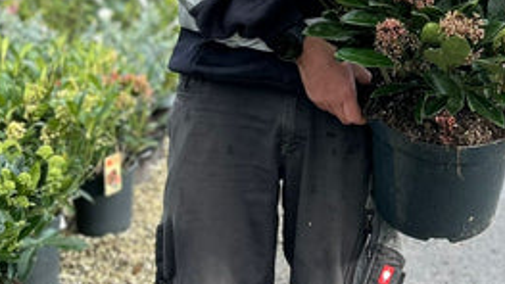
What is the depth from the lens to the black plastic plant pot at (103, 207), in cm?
433.6
